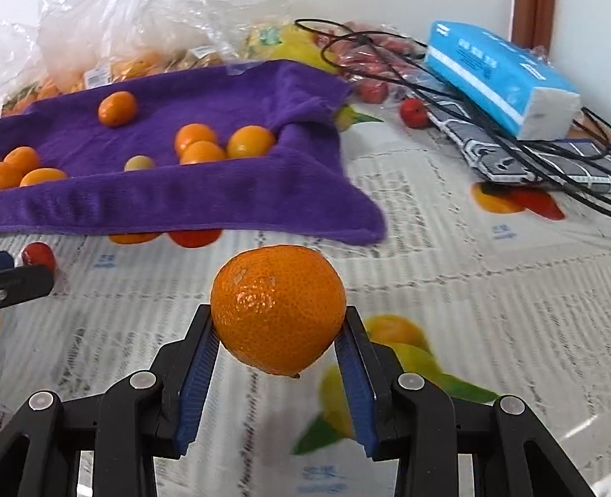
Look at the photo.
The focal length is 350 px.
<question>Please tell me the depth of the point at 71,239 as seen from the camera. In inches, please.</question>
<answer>7.9 inches</answer>
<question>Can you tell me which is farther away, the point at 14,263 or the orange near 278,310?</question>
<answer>The point at 14,263</answer>
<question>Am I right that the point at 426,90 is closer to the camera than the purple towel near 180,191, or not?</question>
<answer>No</answer>
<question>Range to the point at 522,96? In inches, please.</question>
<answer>8.8 inches</answer>
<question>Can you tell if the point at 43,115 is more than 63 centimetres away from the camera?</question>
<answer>No</answer>
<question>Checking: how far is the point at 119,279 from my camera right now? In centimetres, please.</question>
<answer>17.8 centimetres</answer>
